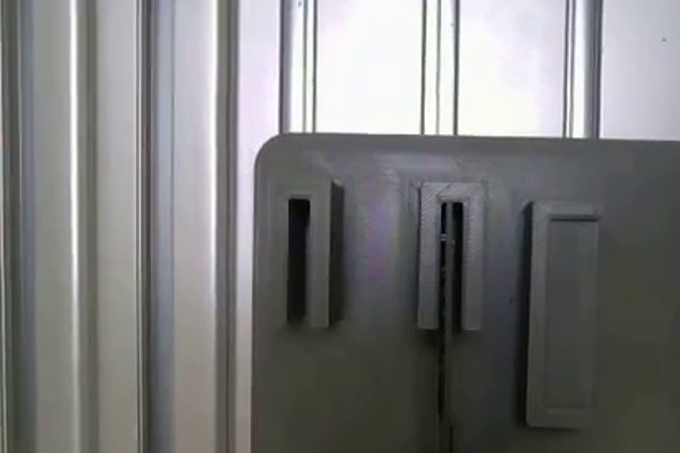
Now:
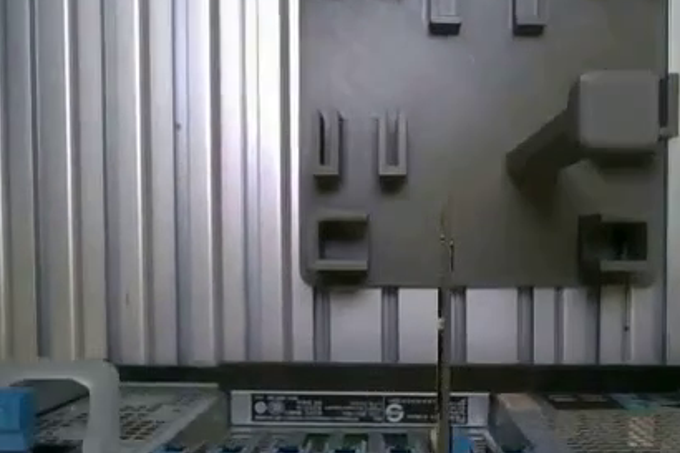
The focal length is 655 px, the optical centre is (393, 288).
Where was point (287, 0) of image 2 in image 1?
[235, 342]
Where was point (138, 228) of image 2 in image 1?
out of view
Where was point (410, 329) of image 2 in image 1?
out of view
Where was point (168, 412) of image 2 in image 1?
out of view
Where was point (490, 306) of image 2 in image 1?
out of view
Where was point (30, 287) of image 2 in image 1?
out of view
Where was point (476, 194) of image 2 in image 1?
out of view
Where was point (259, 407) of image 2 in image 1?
out of view
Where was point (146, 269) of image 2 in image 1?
out of view
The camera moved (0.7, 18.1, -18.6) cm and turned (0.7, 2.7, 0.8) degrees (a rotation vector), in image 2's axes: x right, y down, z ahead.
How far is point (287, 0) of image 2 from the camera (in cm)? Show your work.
Same point in image 1: (235, 342)
Lens distortion: small
With the camera's turn undone = (235, 342) rotated by (-0.7, -2.7, -0.8) degrees = (203, 353)
Parallax in y = 353 - 0 = 353 px
Pixels from centre = 353 - 288 = 65 px
Depth = (focal length · move down - pixels from centre · move ahead) / parallax = (655 · 18.1 - 65 · (-18.6)) / 353 = (11855.5 - (-1209)) / 353 = 13064.5 / 353 = 37.0 cm
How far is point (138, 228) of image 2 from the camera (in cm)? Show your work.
Same point in image 1: out of view, so can't triangulate
Depth by eye ≈ 36.8 cm
